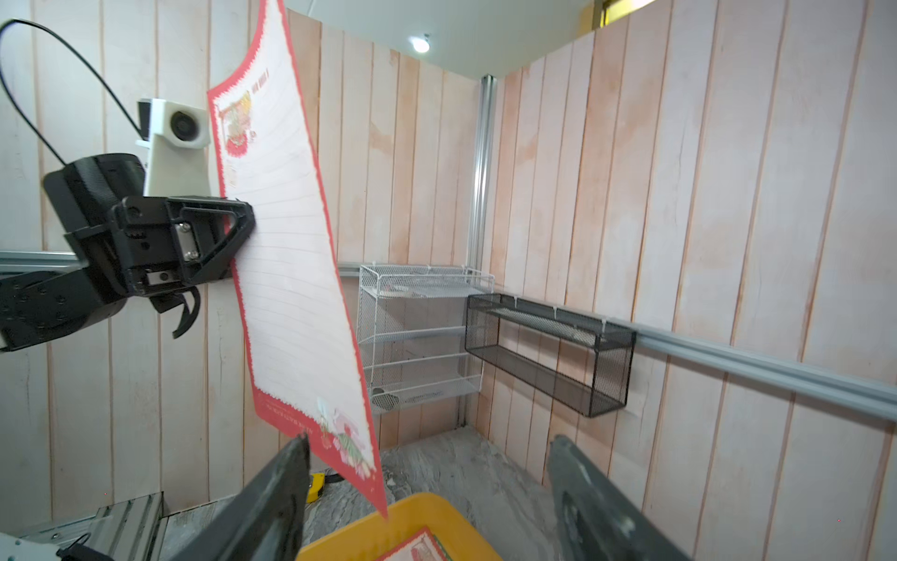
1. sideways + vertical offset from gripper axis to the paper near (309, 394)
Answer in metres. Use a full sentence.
In the gripper's frame, pointing the fingers straight at the paper near (309, 394) calls for a shift of 0.085 metres left and 0.078 metres down.
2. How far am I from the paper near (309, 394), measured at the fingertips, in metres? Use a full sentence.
The gap from the gripper tips to the paper near (309, 394) is around 0.151 metres.
